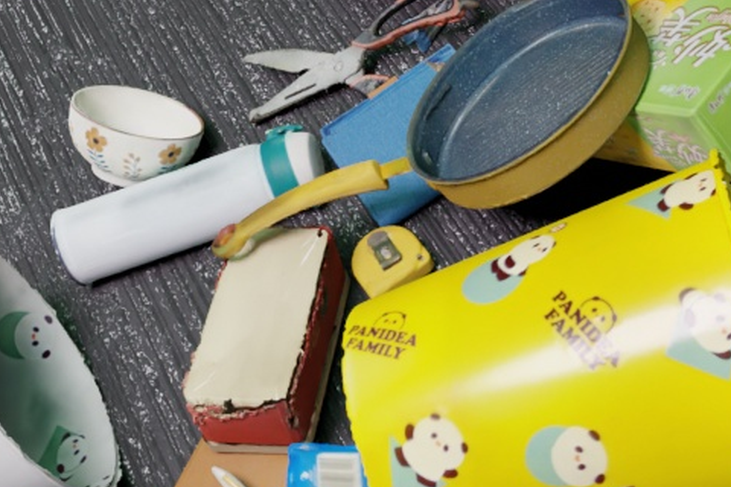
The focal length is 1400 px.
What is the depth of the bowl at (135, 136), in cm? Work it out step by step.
Edges: (68, 128), (204, 128)
Actual size across the line of sight ≈ 11.7 cm
Size in pixels = 204 − 68 = 136 px
Distance = focal length × actual size / size in pixels = 1400 × 11.7 / 136 = 120.4 cm
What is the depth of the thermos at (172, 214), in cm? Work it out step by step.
Edges: (58, 255), (322, 155)
Actual size across the line of sight ≈ 23.2 cm
Size in pixels = √((322 − 58)² + (255 − 155)²) = 282 px
Distance = focal length × actual size / size in pixels = 1400 × 23.2 / 282 = 115.2 cm
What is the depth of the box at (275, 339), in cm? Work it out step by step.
Edges: (292, 227), (240, 450)
Actual size across the line of sight ≈ 16.9 cm
Size in pixels = √((292 − 240)² + (450 − 227)²) = 229 px
Distance = focal length × actual size / size in pixels = 1400 × 16.9 / 229 = 103.3 cm
